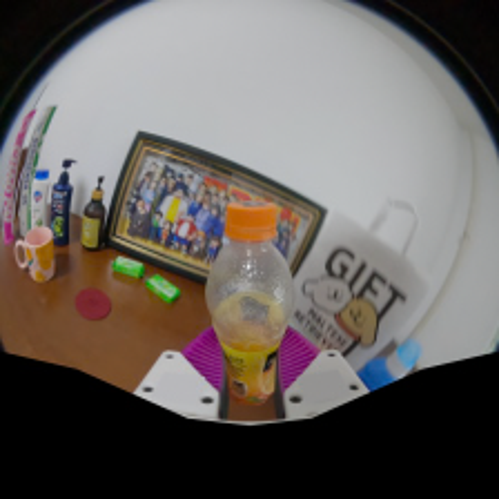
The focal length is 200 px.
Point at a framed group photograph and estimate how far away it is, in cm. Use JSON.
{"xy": [170, 199], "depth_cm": 49.3}
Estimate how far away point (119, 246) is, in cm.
48.0
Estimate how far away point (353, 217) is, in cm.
65.4
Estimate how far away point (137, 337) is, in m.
0.297
